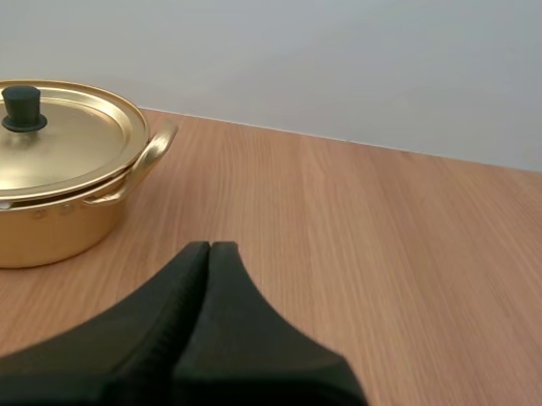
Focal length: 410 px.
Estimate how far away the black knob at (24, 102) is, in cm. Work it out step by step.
Physical size ≈ 3.2 cm
Edges: (24, 85), (24, 132)
Size in the image = 132 - 85 = 47 px
Distance from the camera = focal length · physical size / size in the image = 410 · 3.2 / 47 = 27.9 cm
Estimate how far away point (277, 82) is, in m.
0.472
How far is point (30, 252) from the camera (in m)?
0.255
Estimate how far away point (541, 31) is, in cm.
42.8
